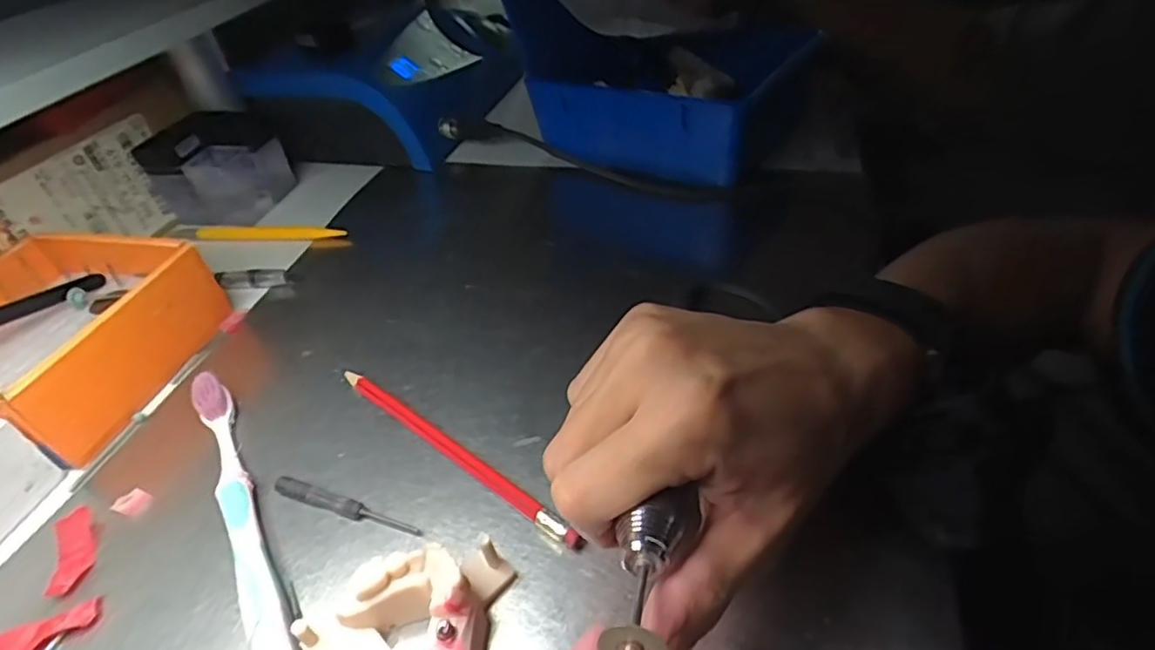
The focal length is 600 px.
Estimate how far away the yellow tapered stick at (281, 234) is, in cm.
42.5
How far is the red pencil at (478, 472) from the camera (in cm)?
26.4
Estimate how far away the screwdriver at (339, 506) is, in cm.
24.9
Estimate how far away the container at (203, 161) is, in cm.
45.6
